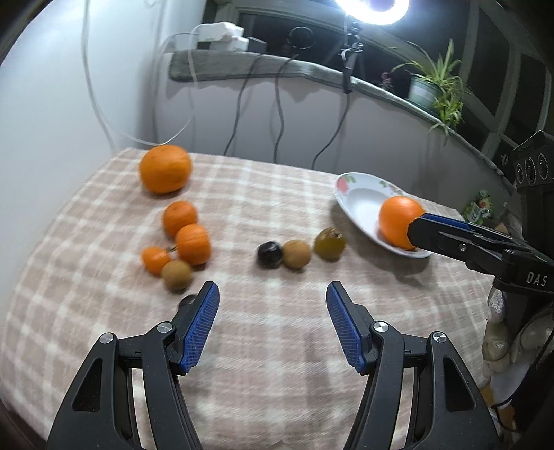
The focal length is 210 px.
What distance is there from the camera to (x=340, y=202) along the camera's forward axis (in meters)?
0.25

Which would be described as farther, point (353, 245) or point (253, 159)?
point (253, 159)

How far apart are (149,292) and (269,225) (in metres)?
0.15

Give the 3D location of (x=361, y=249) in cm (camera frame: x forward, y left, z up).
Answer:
(24.9, -11.1, -2.4)

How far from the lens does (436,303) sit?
0.20 meters

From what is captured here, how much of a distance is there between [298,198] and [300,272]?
0.412ft

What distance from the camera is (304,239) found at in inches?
9.54

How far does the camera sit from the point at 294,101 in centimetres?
43.8

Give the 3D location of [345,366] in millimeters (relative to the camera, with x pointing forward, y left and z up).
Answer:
(140, -59, -111)

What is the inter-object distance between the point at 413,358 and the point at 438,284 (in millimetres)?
246

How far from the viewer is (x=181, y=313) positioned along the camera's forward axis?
8.5cm

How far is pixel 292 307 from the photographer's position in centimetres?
17.6

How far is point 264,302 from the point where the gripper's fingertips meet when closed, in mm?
53

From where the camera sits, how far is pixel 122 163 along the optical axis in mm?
287

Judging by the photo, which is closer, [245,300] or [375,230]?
[245,300]

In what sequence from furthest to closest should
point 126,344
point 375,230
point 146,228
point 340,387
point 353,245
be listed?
point 375,230
point 353,245
point 146,228
point 340,387
point 126,344

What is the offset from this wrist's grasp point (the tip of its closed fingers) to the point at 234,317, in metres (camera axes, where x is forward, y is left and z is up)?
(0.029, 0.030, -0.036)

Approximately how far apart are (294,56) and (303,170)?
295mm

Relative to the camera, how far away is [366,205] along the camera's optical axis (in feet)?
1.03

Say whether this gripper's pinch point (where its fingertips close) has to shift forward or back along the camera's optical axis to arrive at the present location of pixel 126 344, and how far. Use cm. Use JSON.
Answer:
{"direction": "back", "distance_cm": 6.9}

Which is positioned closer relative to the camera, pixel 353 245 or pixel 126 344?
pixel 126 344

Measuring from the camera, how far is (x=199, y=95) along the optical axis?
0.41 metres

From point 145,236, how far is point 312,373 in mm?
204

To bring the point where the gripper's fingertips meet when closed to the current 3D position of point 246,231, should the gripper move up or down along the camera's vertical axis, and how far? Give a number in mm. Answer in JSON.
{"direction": "up", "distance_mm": 33}

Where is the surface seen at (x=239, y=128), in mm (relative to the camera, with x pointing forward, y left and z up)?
(484, 83, 254)

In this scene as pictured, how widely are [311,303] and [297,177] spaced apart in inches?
8.80

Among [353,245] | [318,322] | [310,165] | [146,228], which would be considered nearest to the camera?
[318,322]
